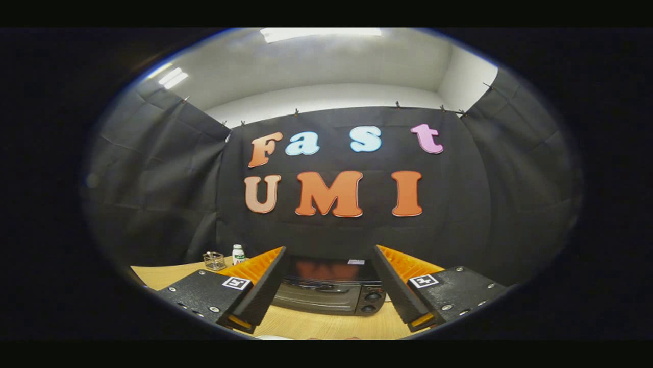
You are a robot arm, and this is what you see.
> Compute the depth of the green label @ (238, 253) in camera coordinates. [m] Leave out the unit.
0.574
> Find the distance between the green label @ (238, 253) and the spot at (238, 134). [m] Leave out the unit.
1.132
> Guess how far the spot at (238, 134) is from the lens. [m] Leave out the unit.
1.189
